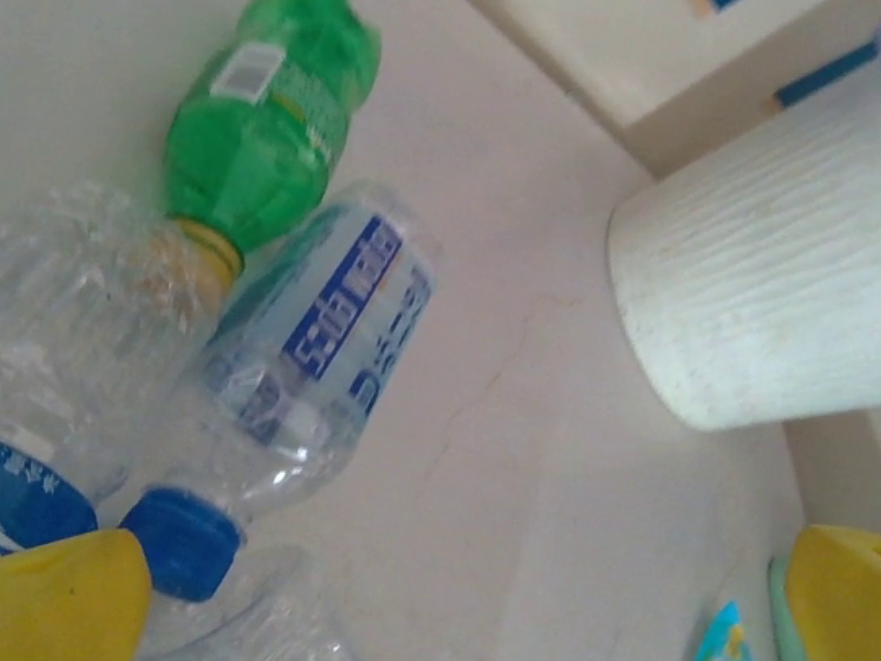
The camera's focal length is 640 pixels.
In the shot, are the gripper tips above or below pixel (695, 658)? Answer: above
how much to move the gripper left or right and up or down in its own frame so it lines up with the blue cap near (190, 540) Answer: left 72 mm; down 53 mm
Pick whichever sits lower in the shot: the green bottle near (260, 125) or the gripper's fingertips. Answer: the gripper's fingertips
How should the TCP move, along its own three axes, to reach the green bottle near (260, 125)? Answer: left 68 mm; up 39 mm; forward 154 mm
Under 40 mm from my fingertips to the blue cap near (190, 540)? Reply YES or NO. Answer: NO
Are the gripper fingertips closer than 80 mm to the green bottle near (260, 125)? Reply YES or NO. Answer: NO
